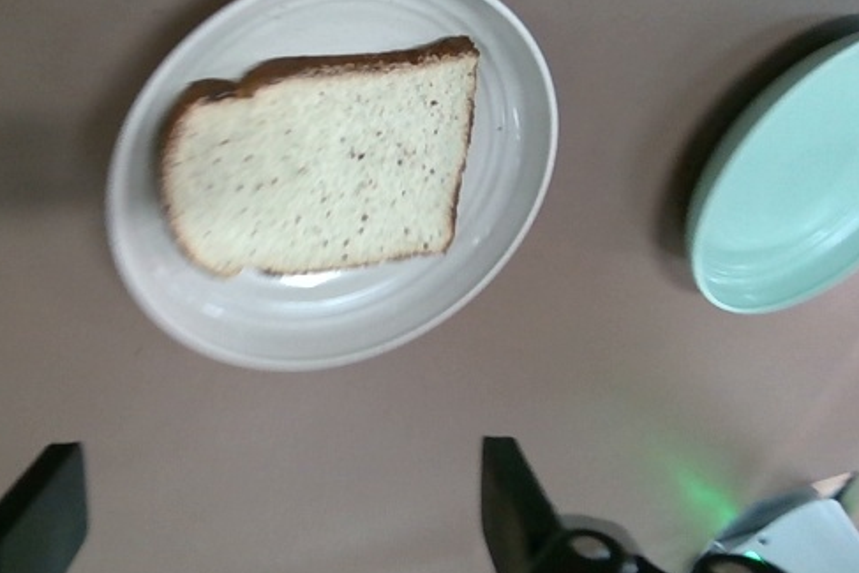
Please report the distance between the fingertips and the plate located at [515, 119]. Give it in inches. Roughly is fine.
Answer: 8 inches
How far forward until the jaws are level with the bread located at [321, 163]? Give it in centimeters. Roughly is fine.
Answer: 14 centimeters
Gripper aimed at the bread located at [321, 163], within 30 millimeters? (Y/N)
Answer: N
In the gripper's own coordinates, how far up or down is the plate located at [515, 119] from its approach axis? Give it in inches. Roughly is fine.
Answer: up 3 inches
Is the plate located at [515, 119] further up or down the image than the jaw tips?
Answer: up
